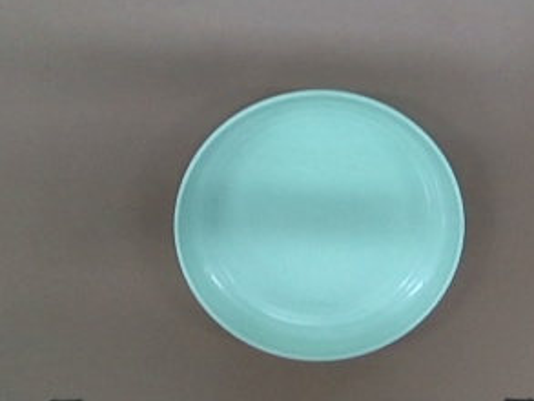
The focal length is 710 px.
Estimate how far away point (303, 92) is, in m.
0.457
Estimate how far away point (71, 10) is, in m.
0.469
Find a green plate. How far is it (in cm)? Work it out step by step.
Location: (321, 214)
Edge pixels: (175, 226), (463, 226)
Size in the image = 463 - 175 = 288 px
Actual size ≈ 20.0 cm
Distance from the camera = focal length × actual size / size in the image = 710 × 20.0 / 288 = 49.3 cm
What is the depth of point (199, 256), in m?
0.500
